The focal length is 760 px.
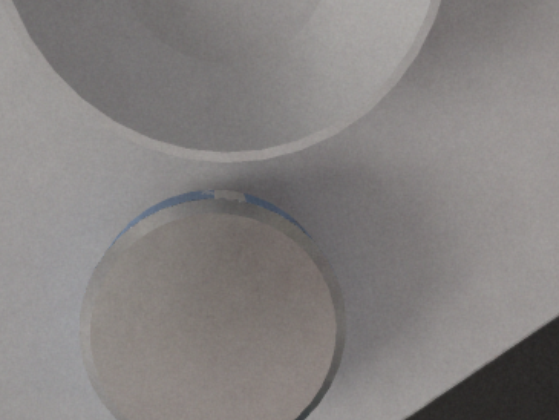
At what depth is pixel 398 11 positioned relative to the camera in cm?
23.9

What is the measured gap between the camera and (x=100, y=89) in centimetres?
23.2

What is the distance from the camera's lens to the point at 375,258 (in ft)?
0.912

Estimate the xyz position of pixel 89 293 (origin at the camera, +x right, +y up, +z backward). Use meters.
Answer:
(-0.059, -0.026, -0.237)

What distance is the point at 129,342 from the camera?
0.238 meters

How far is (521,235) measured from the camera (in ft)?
0.925

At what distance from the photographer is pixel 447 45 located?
270 millimetres

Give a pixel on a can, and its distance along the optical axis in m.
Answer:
[212,324], 0.240 m

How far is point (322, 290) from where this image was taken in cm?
24.2

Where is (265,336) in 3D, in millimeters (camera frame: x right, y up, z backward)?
(-4, -40, -242)

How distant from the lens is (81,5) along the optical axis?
24.2 centimetres

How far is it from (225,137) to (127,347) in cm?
7.2
